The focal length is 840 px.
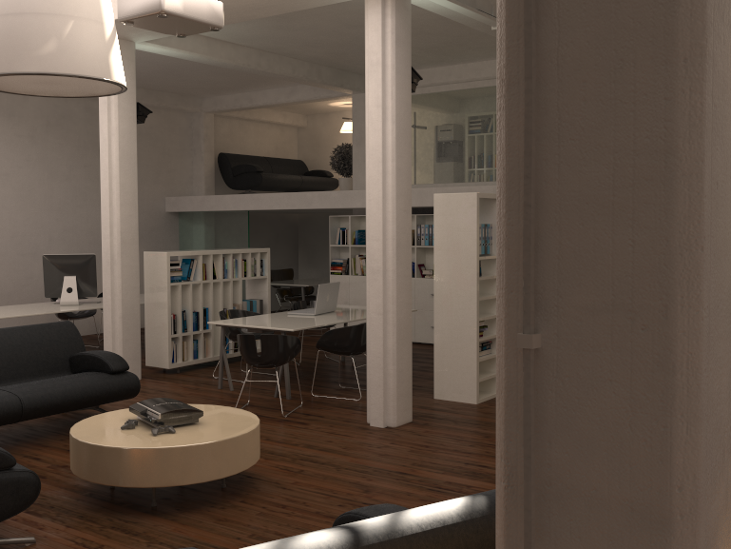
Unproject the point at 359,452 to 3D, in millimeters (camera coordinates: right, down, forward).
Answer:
(-59, 1799, 8555)

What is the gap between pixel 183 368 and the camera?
13.6m

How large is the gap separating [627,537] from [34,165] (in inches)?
665

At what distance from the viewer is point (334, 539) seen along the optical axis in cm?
317

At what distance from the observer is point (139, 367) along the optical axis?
1256 cm

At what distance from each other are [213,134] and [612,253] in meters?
19.4

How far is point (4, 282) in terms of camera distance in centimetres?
1626

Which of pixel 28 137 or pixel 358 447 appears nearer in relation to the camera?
pixel 358 447

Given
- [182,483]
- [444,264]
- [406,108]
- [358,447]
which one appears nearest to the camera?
[182,483]

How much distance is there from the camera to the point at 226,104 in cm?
1947

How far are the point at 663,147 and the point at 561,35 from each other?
30 cm

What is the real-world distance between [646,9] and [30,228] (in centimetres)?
1676

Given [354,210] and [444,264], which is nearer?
[444,264]

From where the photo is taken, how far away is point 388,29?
9.34 metres

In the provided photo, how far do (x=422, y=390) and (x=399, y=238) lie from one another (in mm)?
3014

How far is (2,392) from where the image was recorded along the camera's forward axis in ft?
28.5

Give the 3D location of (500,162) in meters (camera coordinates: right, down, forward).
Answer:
(0.28, -0.23, 1.74)

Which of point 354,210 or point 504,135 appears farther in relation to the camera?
point 354,210

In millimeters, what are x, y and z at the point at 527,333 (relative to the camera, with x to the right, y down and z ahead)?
(320, 117, 1676)

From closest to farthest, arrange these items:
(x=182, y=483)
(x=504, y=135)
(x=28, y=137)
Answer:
1. (x=504, y=135)
2. (x=182, y=483)
3. (x=28, y=137)

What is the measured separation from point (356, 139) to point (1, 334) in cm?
940

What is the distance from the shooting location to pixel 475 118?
16016mm

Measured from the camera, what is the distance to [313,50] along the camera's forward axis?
14612 mm
